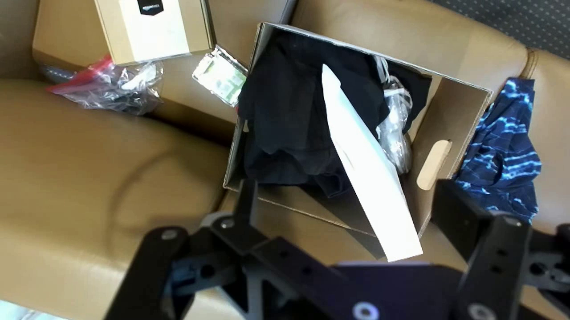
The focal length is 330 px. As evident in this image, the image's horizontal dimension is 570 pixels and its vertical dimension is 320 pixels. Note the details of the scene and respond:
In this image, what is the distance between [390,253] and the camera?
550 mm

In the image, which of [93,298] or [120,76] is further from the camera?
[120,76]

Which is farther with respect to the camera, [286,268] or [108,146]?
[108,146]

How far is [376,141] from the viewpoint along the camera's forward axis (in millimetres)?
680

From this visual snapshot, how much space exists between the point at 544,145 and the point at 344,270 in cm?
98.9

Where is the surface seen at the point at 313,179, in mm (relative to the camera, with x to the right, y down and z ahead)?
(55, 39, 683)

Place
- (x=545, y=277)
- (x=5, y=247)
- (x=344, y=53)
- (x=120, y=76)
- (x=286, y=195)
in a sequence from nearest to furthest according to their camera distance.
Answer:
1. (x=545, y=277)
2. (x=5, y=247)
3. (x=344, y=53)
4. (x=286, y=195)
5. (x=120, y=76)

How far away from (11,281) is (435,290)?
608mm

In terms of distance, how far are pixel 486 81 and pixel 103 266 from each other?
35.56 inches

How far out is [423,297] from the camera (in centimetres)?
8.4

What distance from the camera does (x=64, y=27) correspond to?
2.566 feet

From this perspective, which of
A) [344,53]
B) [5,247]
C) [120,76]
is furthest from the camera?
[120,76]

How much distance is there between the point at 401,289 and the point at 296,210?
22.30 inches

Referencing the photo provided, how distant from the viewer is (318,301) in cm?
7.2

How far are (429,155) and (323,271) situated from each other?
1.947 feet

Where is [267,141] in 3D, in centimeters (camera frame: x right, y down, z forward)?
(-3.3, -3.3, 54.8)

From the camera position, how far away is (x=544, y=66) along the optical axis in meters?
0.81

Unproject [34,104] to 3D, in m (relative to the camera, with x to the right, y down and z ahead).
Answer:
(-0.522, -0.117, 0.677)

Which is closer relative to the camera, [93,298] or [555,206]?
[93,298]

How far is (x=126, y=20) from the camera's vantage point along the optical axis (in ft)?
2.37

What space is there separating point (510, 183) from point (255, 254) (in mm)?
953

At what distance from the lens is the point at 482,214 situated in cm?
12.6

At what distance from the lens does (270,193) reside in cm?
67.2
